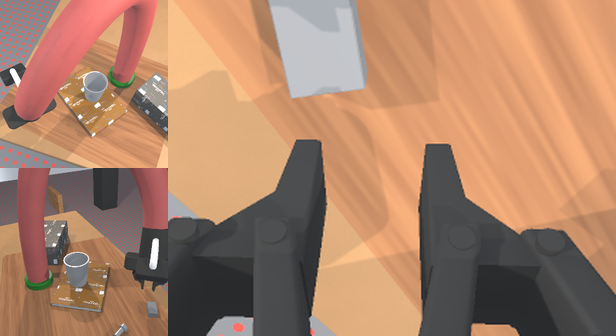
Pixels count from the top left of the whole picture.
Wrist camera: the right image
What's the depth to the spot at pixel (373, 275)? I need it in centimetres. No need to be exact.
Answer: About 20 centimetres.
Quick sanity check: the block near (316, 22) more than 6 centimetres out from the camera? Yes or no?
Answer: yes
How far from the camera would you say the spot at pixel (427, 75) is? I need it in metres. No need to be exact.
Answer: Maybe 0.16 metres.
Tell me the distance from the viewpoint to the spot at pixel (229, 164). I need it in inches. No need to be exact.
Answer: Somewhere near 7 inches.
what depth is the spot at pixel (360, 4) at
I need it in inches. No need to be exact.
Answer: Around 6 inches.
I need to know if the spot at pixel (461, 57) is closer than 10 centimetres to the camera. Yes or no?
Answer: no
